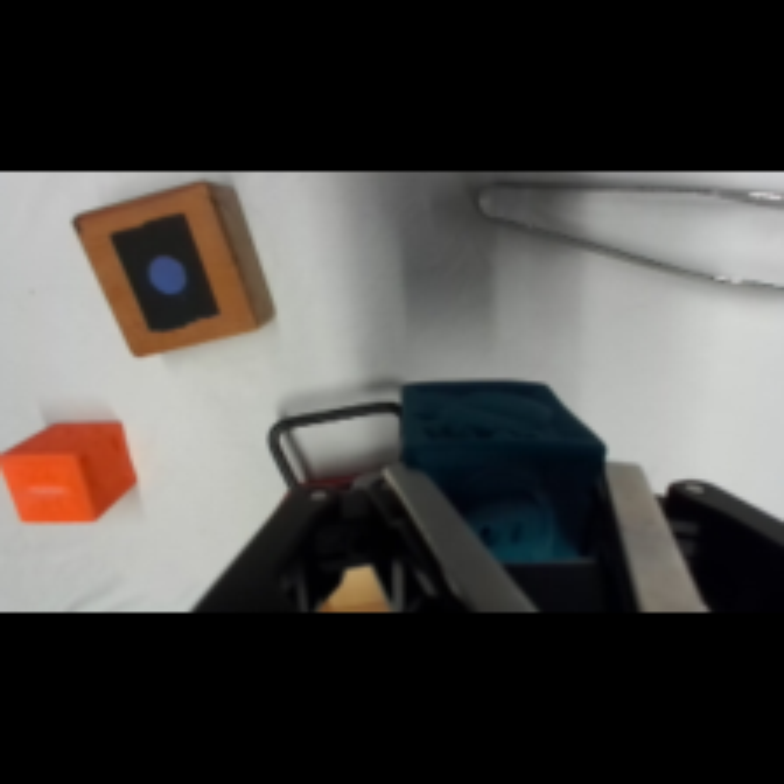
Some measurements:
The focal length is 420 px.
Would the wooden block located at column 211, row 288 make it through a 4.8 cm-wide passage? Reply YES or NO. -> NO
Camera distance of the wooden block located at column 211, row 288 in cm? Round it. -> 26 cm
